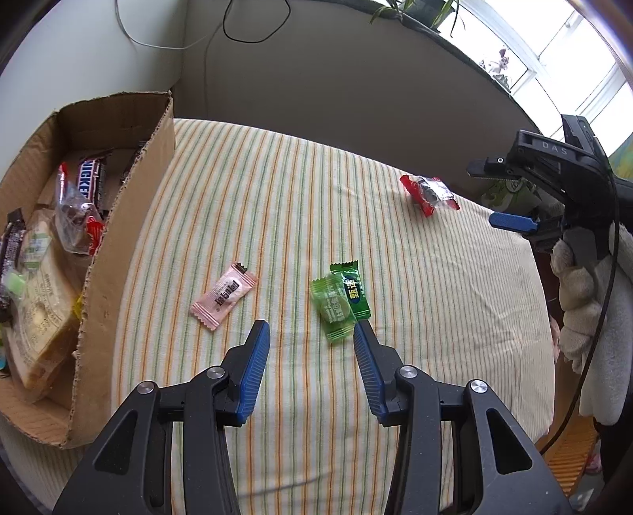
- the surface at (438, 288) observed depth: 22.5 cm.
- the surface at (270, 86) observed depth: 48.7 cm.
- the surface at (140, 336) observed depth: 12.8 cm.
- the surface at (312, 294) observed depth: 17.9 cm.
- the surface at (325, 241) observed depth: 20.3 cm.
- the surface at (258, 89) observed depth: 49.2 cm.
